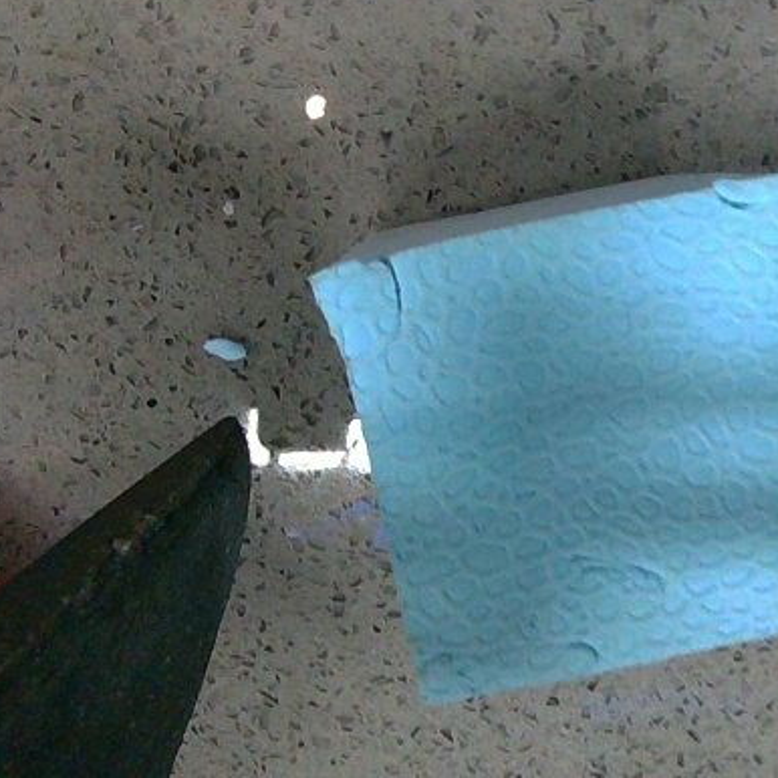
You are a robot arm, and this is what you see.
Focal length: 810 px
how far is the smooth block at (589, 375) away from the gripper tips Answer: 11 millimeters
